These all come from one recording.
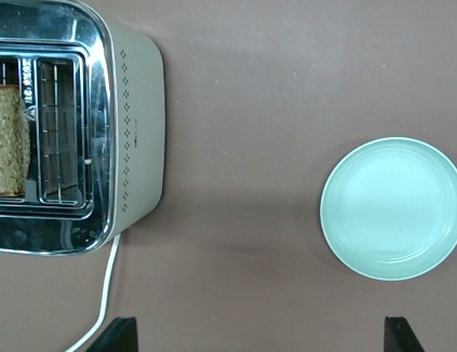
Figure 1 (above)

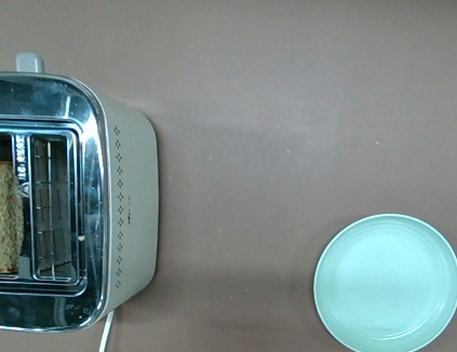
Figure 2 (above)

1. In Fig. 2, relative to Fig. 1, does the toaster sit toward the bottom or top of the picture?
Bottom.
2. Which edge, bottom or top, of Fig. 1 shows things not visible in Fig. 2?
Bottom.
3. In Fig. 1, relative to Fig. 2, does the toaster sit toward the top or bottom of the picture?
Top.
